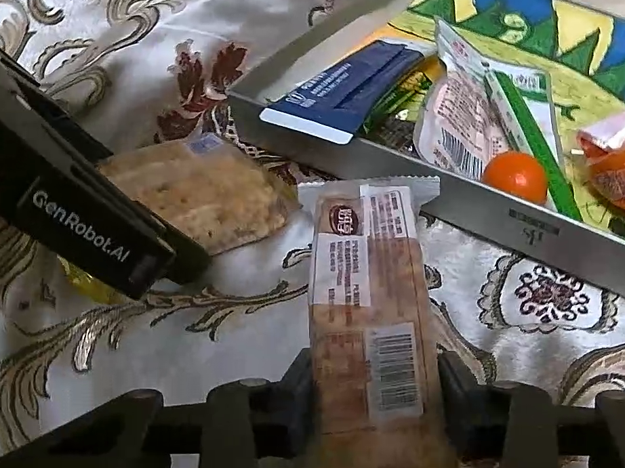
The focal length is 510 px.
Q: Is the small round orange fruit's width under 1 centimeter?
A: Nope.
